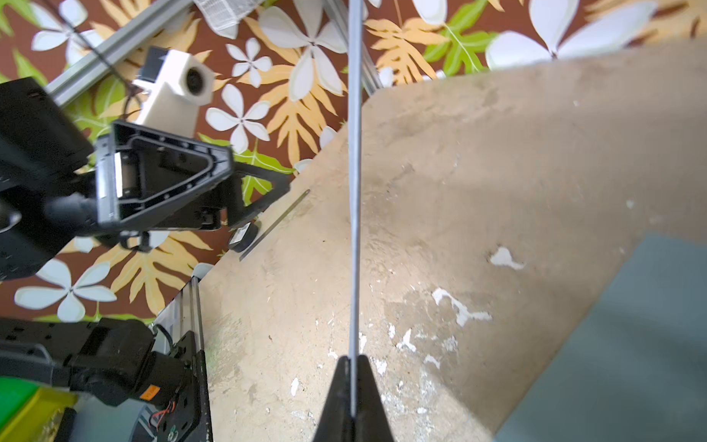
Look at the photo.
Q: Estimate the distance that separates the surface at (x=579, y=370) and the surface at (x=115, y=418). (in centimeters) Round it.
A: Approximately 72 cm.
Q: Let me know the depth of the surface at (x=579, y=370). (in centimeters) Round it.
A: Approximately 19 cm.
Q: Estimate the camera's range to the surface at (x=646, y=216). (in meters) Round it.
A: Approximately 0.22 m.
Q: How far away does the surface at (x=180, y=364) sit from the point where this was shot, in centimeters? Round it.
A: Approximately 42 cm.
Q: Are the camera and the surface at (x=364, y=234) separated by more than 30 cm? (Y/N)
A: Y.
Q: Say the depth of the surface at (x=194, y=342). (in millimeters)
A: Approximately 486 mm.
